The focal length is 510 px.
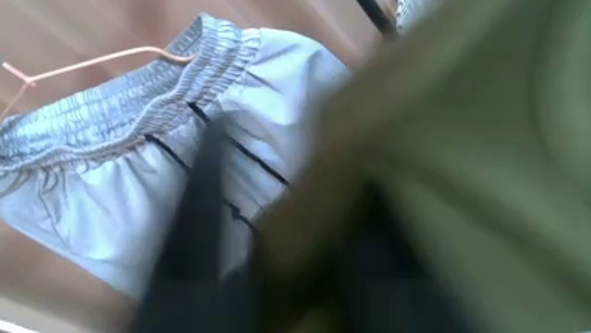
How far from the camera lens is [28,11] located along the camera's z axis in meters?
0.546

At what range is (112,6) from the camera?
62.8 cm

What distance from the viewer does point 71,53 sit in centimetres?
59.6

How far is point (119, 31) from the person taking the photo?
0.643 m

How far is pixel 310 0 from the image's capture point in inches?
36.62

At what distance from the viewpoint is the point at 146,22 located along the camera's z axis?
0.671m

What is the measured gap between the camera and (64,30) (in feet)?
1.910
